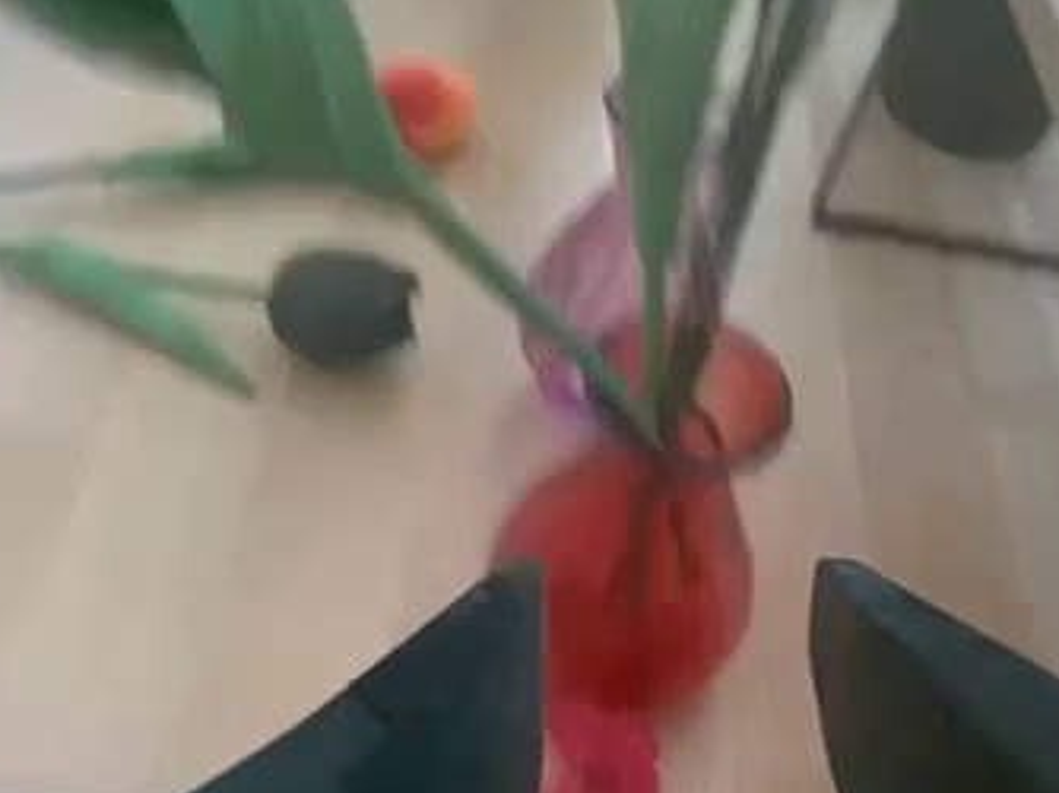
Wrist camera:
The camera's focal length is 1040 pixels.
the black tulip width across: 4.3 centimeters.
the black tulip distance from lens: 30.8 centimeters.
